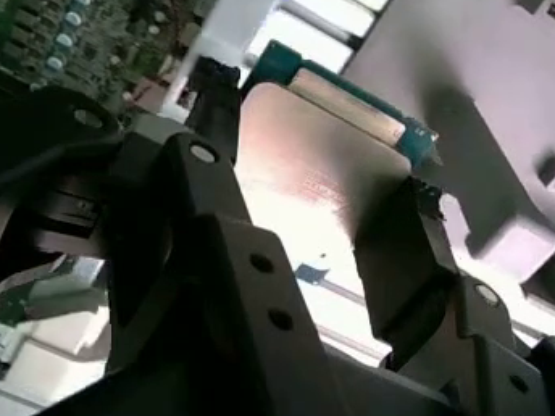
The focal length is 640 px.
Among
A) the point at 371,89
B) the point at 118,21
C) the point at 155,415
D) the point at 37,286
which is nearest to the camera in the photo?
the point at 155,415

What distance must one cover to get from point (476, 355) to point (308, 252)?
0.221 feet

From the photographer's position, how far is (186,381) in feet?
0.247

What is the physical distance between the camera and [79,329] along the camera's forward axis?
268 mm

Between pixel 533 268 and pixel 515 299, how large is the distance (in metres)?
0.212

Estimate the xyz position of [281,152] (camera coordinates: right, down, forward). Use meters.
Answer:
(0.001, -0.012, 0.143)

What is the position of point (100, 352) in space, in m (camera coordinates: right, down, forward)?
(-0.079, 0.064, 0.283)

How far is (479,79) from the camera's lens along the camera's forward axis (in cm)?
37.7

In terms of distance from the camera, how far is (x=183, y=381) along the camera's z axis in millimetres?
75

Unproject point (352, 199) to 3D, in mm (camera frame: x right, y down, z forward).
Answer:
(18, -2, 151)

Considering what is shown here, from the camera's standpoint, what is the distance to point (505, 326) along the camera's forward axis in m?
0.112

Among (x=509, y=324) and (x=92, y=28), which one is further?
(x=92, y=28)

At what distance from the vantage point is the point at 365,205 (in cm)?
15.2

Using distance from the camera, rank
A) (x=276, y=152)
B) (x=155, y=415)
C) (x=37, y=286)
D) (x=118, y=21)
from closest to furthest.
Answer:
1. (x=155, y=415)
2. (x=276, y=152)
3. (x=37, y=286)
4. (x=118, y=21)

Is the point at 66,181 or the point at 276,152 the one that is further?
the point at 276,152

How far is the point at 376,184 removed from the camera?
14.9 centimetres

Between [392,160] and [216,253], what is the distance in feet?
0.237

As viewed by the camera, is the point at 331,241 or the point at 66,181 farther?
the point at 331,241

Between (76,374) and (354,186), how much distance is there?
0.185 meters

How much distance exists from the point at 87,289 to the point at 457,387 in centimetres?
20.7

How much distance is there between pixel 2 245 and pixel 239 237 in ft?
0.129

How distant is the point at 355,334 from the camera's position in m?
0.493

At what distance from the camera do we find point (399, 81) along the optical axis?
379mm
